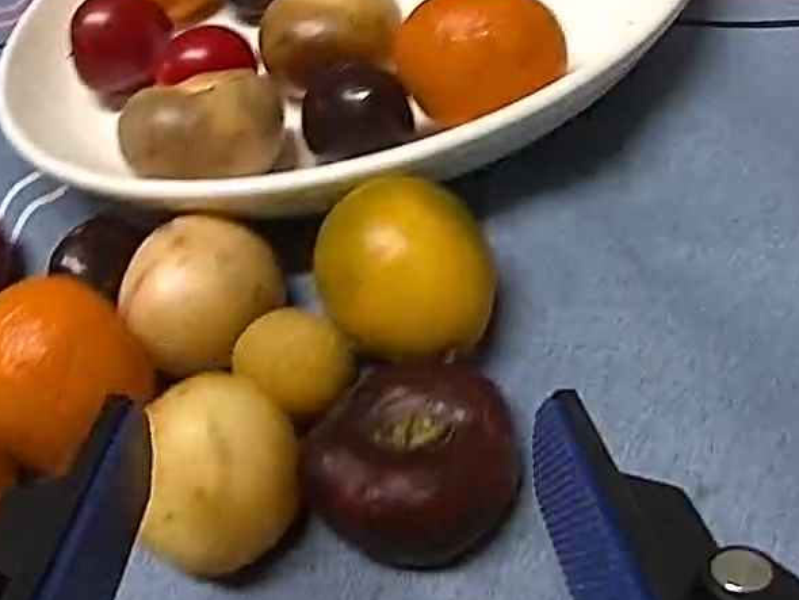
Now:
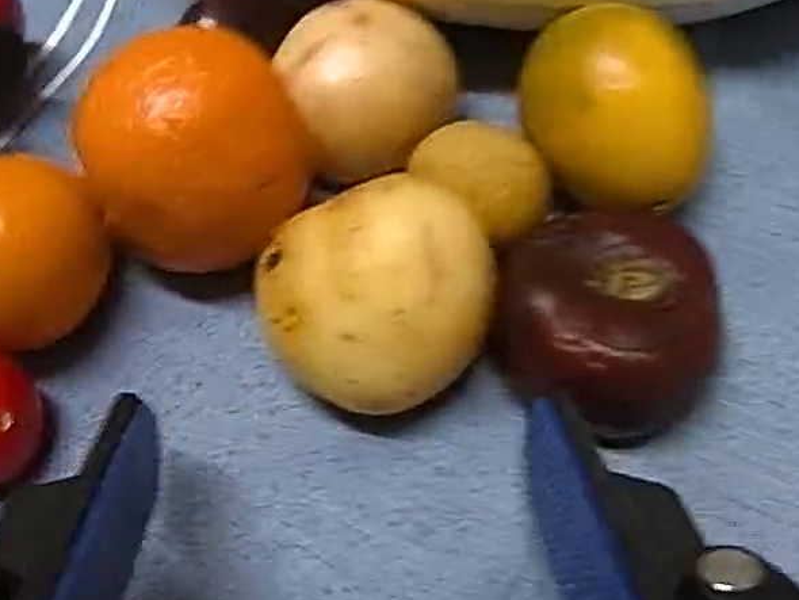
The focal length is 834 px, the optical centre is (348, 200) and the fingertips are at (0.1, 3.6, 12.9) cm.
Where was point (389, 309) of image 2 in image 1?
[192, 492]
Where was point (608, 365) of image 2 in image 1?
[389, 509]
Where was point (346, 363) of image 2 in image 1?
[173, 538]
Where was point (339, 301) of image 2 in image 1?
[158, 489]
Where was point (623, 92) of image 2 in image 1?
[391, 262]
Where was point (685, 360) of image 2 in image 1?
[466, 490]
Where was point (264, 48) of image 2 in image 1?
[108, 278]
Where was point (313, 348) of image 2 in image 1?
[151, 528]
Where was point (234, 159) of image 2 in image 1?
[80, 384]
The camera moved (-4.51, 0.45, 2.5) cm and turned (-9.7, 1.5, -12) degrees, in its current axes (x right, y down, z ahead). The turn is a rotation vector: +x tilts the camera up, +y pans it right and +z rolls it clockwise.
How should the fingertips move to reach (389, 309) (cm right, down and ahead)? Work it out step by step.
In image 1: (192, 492)
Lens distortion: large, but it has little effect on this depth
With the camera's turn undone = (192, 492) rotated by (9.7, -1.5, 12) degrees = (135, 304)
Shift in x = 135 − 389 = -254 px
Pixels from centre = 135 − 348 = -213 px
Depth = (focal length × move right − pixels from centre × move ahead) / shift = (834 × (-4.51) − (-213) × 2.5) / (-254) = (-3761.34 − (-532.5)) / (-254) = -3228.84 / (-254) = 12.7 cm
Right of the camera = (x − centre x) × depth / focal length = (389 − 348) × 12.7 / 834 = 0.6 cm
Down from the camera = (y − centre y) × depth / focal length = (309 − 200) × 12.7 / 834 = 1.7 cm
Offset = (right, down, depth) − fingertips = (0.6, 1.7, 12.7) − (0.1, 3.6, 12.9) = (0.5, -1.9, -0.2) cm
Is that point where the fingertips would close? no
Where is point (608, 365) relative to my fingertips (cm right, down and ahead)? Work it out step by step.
In image 1: (389, 509)
Lens distortion: small
With the camera's turn undone = (389, 509) rotated by (9.7, -1.5, 12) degrees = (318, 357)
Shift in x = 318 − 608 = -290 px
Pixels from centre = 318 − 348 = -30 px
Depth = (focal length × move right − pixels from centre × move ahead) / shift = (834 × (-4.51) − (-30) × 2.5) / (-290) = (-3761.34 − (-75)) / (-290) = -3686.34 / (-290) = 12.7 cm
Right of the camera ≈ 4.2 cm
Down from the camera ≈ 2.6 cm
Offset = (right, down, depth) − fingertips = (4.2, 2.6, 12.7) − (0.1, 3.6, 12.9) = (4.1, -1.0, -0.2) cm
Is that point where the fingertips would close? maybe
